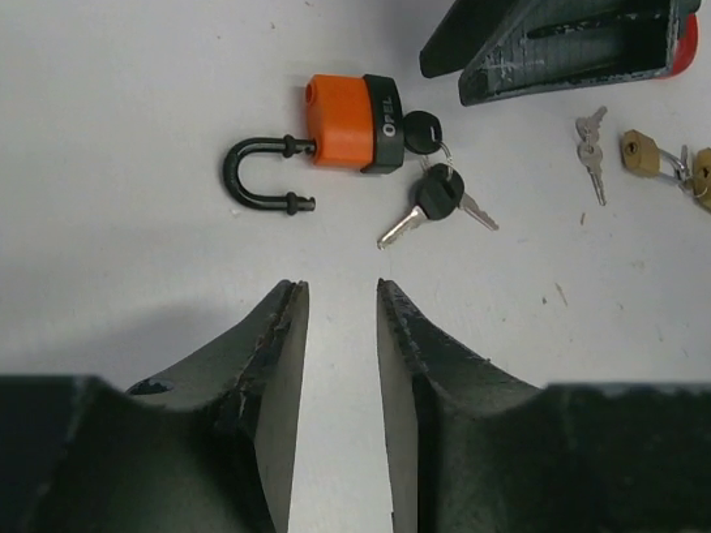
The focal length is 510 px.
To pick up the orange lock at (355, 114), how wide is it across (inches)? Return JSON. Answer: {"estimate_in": 1.7}
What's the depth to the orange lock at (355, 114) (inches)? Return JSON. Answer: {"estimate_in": 9.2}
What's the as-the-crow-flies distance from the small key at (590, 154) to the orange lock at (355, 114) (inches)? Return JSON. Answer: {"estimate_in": 7.8}
